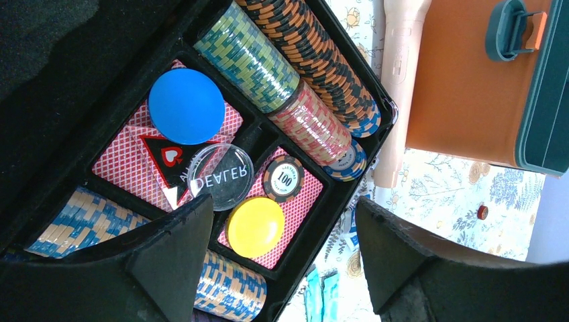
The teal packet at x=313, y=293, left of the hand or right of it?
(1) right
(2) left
1
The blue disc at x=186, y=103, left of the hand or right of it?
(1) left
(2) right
1
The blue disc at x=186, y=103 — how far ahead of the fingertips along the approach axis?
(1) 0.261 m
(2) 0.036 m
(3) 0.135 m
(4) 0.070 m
4
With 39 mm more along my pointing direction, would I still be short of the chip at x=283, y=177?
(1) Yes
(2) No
1
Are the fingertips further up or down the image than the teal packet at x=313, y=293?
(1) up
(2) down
1
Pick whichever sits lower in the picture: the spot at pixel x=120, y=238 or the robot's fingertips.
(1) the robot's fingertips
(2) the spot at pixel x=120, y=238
2
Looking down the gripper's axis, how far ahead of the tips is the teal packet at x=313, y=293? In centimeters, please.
1.1 cm.
